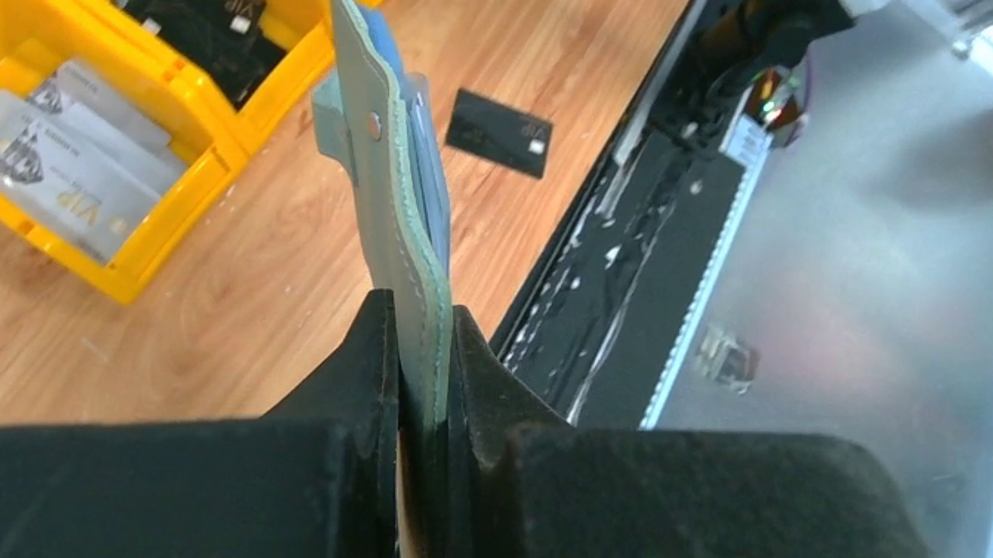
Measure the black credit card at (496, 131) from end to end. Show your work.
Real size ≈ 8.4 cm
Edge pixels: (453, 116), (549, 151)
Size in pixels = √((549 - 453)² + (151 - 116)²) = 102 px
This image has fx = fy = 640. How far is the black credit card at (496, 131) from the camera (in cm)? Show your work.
Depth = focal length · real size / size in pixels = 640 · 8.4 / 102 = 52.7 cm
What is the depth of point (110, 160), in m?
0.405
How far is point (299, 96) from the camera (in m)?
0.437
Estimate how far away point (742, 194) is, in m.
0.569
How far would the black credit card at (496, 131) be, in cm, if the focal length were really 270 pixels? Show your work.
Depth = focal length · real size / size in pixels = 270 · 8.4 / 102 = 22.2 cm
